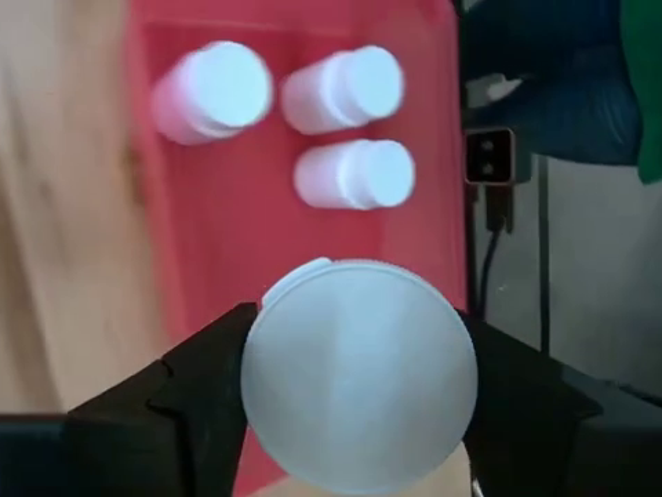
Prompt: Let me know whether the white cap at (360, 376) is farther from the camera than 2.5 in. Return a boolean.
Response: true

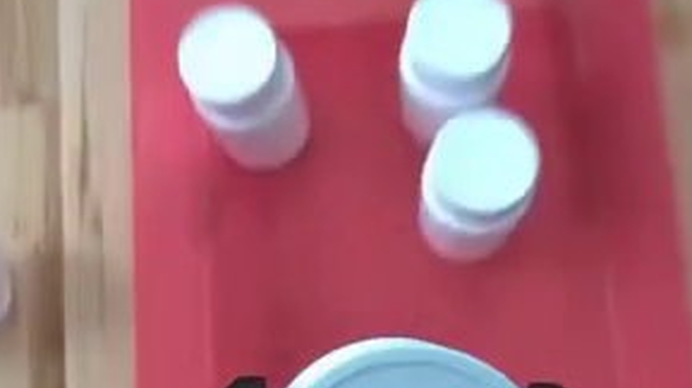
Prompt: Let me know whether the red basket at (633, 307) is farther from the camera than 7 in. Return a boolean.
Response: true

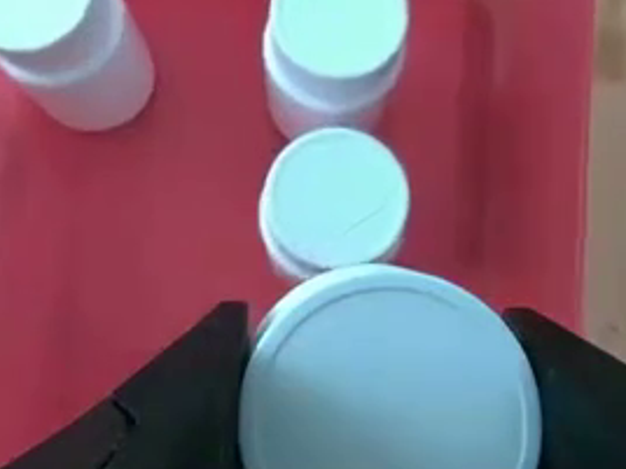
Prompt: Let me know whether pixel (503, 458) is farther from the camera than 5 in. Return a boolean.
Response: false

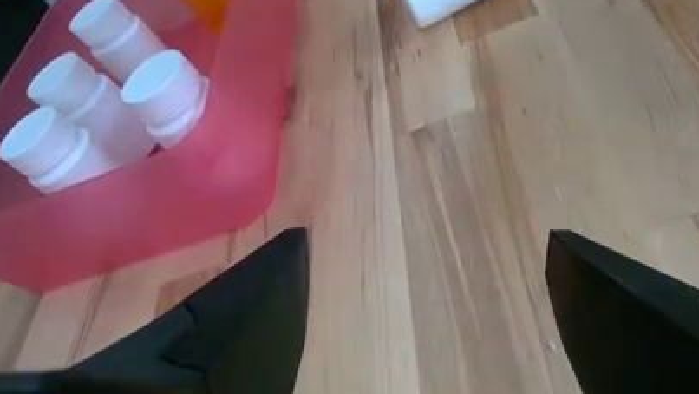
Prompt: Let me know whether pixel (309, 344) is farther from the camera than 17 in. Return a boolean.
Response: false

